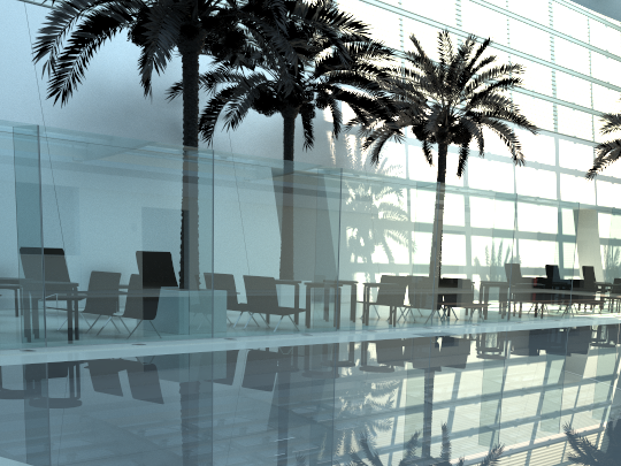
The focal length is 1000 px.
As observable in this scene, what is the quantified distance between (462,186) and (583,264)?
5549 millimetres

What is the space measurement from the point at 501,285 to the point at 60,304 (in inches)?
425

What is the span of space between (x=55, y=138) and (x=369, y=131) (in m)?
13.9

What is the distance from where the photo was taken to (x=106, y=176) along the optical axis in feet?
44.9

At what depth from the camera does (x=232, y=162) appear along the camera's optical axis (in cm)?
1537

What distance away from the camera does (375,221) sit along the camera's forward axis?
17.9 meters

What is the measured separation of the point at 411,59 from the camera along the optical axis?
27962mm

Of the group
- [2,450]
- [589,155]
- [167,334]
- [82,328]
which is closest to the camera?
[2,450]

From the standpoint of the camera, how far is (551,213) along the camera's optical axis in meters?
22.6

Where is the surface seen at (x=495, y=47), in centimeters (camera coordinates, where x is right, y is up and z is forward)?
(606, 585, 3503)

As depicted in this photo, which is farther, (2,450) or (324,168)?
(324,168)

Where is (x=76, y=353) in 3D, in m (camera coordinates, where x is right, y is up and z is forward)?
(-2.88, -1.47, 12.58)

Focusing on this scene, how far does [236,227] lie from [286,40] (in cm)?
264

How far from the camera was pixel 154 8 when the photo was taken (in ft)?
48.1

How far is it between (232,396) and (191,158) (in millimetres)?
5816

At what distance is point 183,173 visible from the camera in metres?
14.7

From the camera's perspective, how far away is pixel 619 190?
40.8 metres

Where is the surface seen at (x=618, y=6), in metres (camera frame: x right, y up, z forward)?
(5.06, 3.61, 17.64)

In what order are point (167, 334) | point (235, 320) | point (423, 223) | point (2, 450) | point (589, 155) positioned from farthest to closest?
1. point (589, 155)
2. point (423, 223)
3. point (235, 320)
4. point (167, 334)
5. point (2, 450)

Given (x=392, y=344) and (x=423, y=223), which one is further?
(x=423, y=223)

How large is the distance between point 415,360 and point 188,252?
3.64 metres

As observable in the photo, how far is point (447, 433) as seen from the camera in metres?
7.96

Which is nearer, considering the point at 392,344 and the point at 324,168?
the point at 392,344
